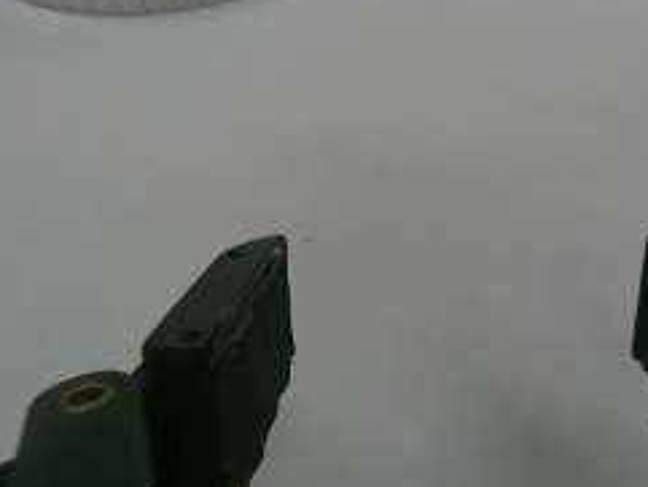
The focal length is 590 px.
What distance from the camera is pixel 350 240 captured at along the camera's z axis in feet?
0.516

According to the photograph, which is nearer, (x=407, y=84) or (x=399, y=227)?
(x=399, y=227)

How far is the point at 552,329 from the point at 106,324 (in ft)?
0.357

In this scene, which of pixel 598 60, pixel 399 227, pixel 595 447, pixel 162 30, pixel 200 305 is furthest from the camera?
pixel 162 30

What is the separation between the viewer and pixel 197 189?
0.173m

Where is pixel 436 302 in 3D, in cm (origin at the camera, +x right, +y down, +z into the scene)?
(2.8, 1.5, 14.4)

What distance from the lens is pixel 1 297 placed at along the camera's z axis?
0.160 meters

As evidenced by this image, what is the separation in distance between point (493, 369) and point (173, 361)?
86mm

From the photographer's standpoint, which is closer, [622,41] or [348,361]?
[348,361]

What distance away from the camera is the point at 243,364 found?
76 millimetres

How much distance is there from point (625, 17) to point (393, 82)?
0.092 meters

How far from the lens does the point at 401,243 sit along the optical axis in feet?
0.508

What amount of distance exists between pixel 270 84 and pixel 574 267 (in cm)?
11.3

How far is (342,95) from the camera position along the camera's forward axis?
0.622ft

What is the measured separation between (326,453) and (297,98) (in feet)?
0.369

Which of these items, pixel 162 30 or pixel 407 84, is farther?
pixel 162 30

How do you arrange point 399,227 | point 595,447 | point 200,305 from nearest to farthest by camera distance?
point 200,305, point 595,447, point 399,227

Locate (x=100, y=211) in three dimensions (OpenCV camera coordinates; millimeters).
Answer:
(-61, -9, 173)

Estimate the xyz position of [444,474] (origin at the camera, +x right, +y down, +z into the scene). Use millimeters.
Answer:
(26, 49, 121)

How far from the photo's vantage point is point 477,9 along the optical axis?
0.685 ft

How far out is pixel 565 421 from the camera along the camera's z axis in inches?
4.86

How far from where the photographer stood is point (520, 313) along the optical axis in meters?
0.139

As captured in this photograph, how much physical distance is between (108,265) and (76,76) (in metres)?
0.081
